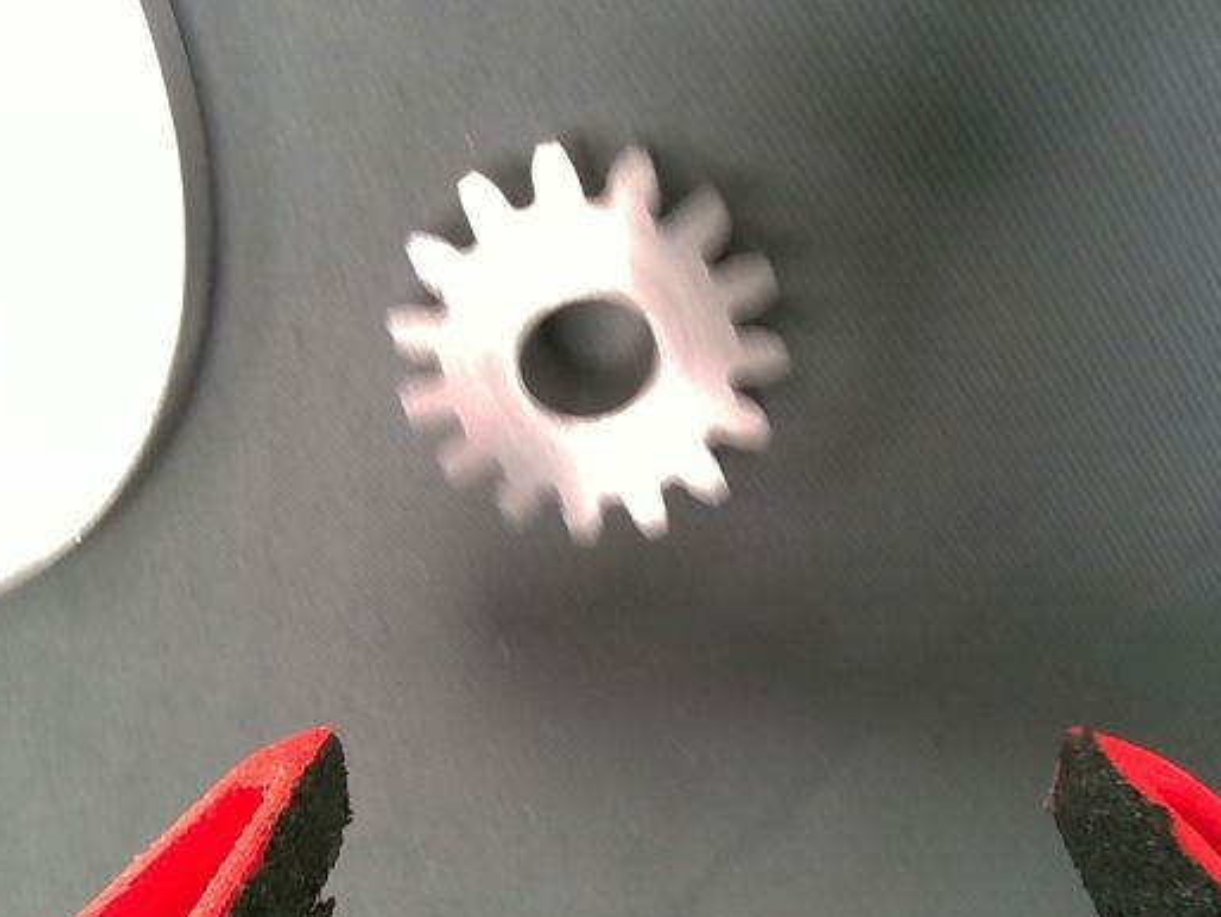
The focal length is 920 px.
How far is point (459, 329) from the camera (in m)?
0.109
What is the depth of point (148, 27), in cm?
9.6
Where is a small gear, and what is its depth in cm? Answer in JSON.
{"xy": [564, 250], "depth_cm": 10.5}
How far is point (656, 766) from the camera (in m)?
0.153
